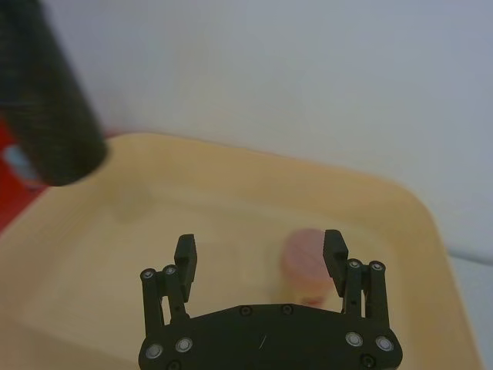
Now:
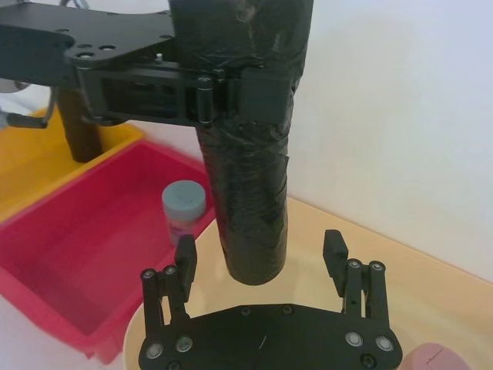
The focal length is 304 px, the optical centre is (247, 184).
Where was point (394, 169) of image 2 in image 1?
[245, 72]
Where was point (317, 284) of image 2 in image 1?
[210, 217]
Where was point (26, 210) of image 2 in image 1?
out of view
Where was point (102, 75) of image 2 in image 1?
moved
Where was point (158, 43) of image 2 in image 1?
out of view
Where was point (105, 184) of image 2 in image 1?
out of view
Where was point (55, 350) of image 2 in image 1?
out of view
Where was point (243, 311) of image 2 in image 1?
on the gripper
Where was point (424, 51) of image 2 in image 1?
out of view
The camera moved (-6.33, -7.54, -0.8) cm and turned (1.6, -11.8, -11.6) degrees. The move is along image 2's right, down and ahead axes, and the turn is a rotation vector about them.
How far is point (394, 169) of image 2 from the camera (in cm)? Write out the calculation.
Same point in image 1: (245, 72)
Lens distortion: small
Corrected for the turn = (245, 72) rotated by (-1.6, 11.8, 11.6) degrees = (330, 87)
Disparity in y = 87 − 169 = -82 px
Pixels from centre = 87 − 184 = -97 px
Depth = (focal length × move down − pixels from centre × move ahead) / disparity = (304 × (-7.54) − (-97) × (-0.8)) / (-82) = (-2292.16 − 77.6) / (-82) = -2369.76 / (-82) = 28.9 cm
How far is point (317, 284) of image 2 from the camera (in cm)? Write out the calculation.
Same point in image 1: (210, 217)
Lens distortion: small
Corrected for the turn = (210, 217) rotated by (-1.6, 11.8, 11.6) degrees = (266, 224)
Disparity in y = 224 − 284 = -60 px
Pixels from centre = 224 − 184 = 40 px
Depth = (focal length × move down − pixels from centre × move ahead) / disparity = (304 × (-7.54) − 40 × (-0.8)) / (-60) = (-2292.16 − (-32)) / (-60) = -2260.16 / (-60) = 37.7 cm
